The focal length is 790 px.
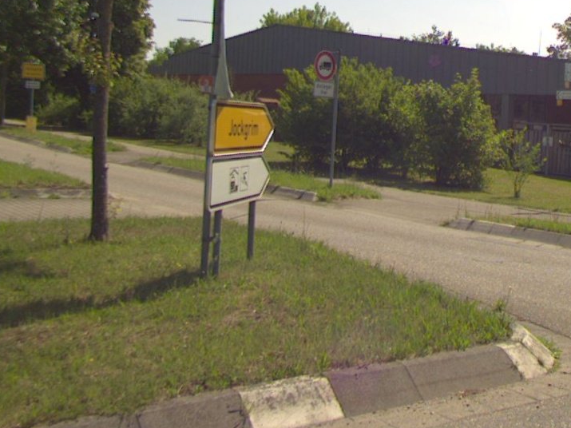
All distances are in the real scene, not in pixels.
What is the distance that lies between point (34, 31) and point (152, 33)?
9716 millimetres

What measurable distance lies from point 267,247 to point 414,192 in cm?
1149

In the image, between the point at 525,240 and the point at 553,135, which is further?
the point at 553,135

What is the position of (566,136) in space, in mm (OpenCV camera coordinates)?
(12348, -3203, 33418)

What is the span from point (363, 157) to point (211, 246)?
1751 cm

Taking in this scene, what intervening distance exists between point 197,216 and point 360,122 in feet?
46.4

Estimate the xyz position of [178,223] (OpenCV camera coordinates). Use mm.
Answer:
(-1144, 85, 9038)

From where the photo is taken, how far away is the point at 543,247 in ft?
33.1

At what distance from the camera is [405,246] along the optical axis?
31.9 ft

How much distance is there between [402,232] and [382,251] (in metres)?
1.96

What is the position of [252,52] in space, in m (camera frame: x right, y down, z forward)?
(-2.10, -10.19, 52.05)

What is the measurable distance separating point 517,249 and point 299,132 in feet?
57.7

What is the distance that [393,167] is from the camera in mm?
23694

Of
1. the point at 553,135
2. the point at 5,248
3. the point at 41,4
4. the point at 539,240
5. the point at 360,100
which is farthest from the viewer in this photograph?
the point at 41,4

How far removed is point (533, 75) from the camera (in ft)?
111

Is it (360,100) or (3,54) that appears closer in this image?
(360,100)

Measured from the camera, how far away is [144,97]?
39.5 meters

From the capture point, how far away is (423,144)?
21.7 meters

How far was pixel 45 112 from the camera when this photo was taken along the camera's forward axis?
50982mm

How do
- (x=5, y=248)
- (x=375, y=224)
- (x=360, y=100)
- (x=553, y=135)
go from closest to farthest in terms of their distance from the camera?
(x=5, y=248) → (x=375, y=224) → (x=360, y=100) → (x=553, y=135)

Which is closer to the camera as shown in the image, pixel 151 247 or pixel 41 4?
pixel 151 247

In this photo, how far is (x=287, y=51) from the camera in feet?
161

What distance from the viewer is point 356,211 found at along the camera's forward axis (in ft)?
45.2
